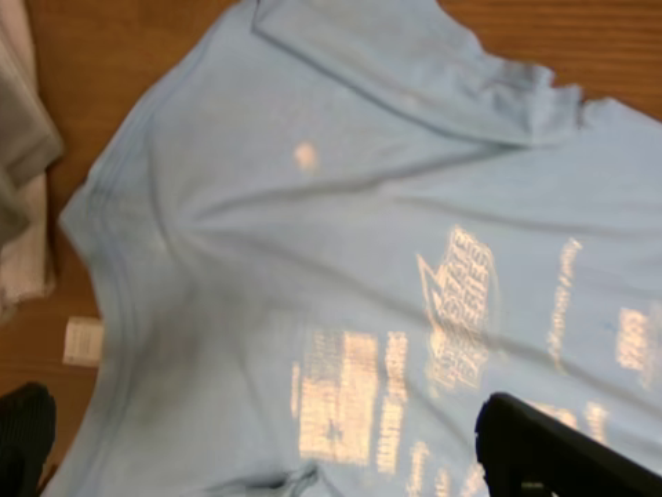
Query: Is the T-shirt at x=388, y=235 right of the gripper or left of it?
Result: right
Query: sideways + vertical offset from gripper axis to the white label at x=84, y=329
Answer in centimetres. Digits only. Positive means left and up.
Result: (+11.8, -9.9)
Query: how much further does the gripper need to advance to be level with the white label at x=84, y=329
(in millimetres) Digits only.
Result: 164
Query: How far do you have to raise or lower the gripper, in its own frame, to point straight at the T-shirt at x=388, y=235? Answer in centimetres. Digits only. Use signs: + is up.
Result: -5.3
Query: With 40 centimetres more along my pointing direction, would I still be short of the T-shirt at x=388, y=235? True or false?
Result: false
